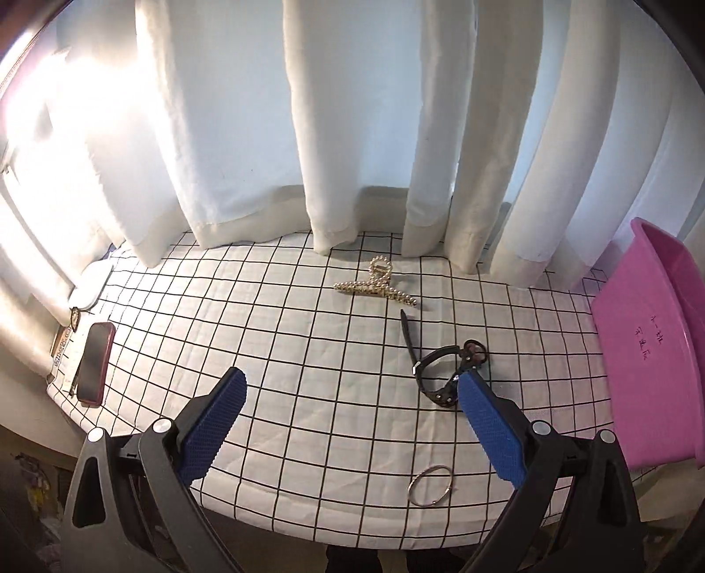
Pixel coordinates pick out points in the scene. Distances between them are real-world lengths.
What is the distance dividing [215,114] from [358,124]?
180mm

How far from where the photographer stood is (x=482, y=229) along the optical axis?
1.060ft

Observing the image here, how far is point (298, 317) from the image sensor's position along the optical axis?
35.7cm

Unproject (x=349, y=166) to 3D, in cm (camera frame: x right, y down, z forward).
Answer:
(-0.3, -15.9, 31.1)

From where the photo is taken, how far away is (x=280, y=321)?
1.162 feet

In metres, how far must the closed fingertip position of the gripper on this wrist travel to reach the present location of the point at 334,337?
0.21

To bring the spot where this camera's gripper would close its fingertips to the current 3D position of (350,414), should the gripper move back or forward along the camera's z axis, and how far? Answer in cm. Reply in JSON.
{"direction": "forward", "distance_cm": 15.2}

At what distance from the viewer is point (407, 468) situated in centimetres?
24.3

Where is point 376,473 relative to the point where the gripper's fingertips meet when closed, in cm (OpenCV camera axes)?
(2.6, 15.6, 11.2)

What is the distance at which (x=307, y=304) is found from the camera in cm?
36.8

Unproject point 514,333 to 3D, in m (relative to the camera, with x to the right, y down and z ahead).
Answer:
(0.227, 0.055, 0.326)

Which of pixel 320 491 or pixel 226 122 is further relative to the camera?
pixel 226 122

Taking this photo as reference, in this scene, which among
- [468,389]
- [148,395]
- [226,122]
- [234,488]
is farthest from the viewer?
[148,395]

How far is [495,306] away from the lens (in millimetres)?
352

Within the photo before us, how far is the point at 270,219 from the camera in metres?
0.42

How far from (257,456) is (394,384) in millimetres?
182

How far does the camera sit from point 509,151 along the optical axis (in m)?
0.23

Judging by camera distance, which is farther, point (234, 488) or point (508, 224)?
point (508, 224)

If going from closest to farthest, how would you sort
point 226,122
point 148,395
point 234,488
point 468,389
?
point 468,389 < point 234,488 < point 226,122 < point 148,395

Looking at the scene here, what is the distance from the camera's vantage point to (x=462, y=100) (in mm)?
209

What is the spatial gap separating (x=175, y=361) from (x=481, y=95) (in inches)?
19.99

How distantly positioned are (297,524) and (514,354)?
1.112 ft

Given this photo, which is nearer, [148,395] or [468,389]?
[468,389]

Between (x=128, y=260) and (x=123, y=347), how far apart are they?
22.9cm

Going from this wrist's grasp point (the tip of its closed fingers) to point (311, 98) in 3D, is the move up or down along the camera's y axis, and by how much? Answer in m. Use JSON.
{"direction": "up", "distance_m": 0.222}

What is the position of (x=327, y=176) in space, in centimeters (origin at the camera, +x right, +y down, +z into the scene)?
(-2.9, -13.7, 29.1)

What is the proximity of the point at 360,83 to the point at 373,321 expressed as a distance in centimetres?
29.3
